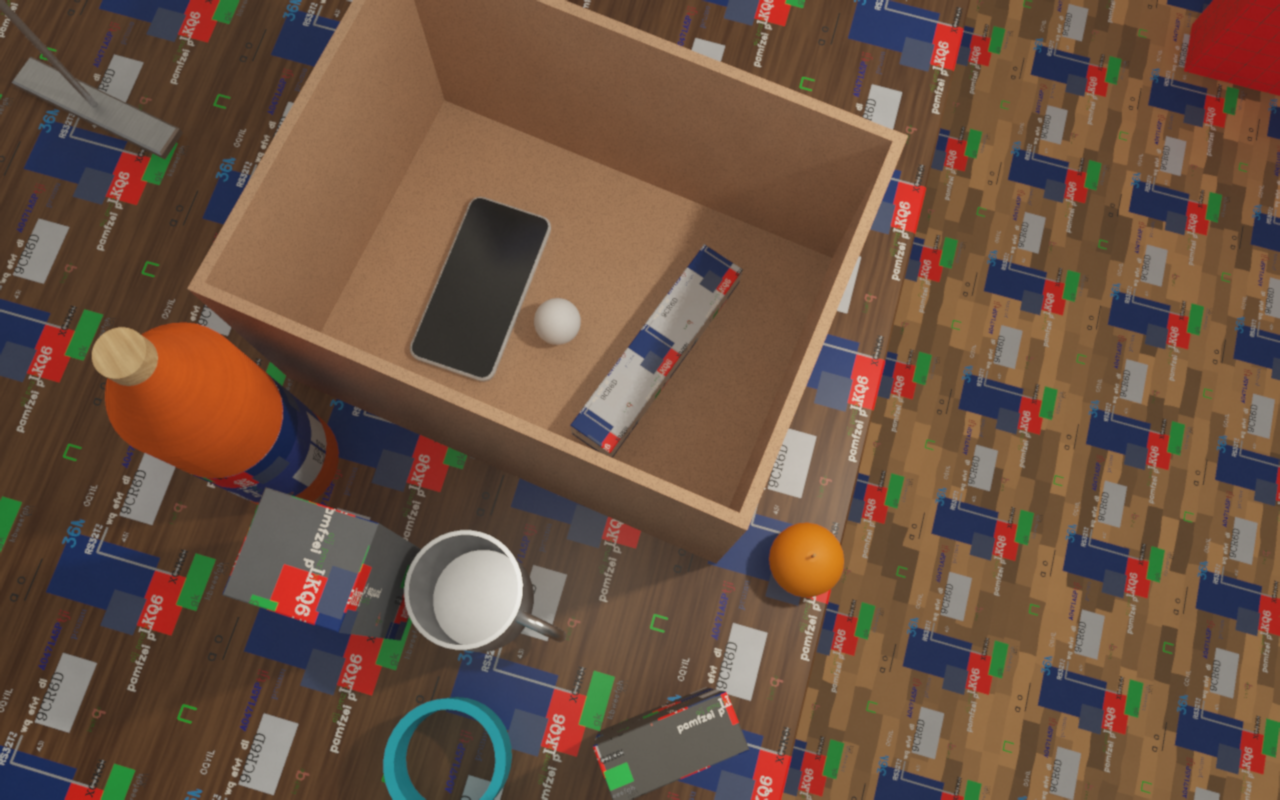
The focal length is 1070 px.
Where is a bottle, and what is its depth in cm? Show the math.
Pixel: (213, 412)
Edge pixels: (184, 470), (243, 353)
Size in pixels = sqrt((243 - 184)^2 + (470 - 353)^2) = 131 px
Real size: about 8.6 cm
Distance = focal length * real size / size in pixels = 1070 * 8.6 / 131 = 70.2 cm
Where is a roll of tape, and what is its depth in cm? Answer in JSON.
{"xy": [412, 721], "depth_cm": 80.5}
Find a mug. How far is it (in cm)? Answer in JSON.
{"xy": [471, 594], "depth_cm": 87.2}
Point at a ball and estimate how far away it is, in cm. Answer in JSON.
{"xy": [557, 321], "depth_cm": 89.1}
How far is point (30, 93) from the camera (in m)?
0.975
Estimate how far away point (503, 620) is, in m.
0.867
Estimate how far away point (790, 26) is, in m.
1.011
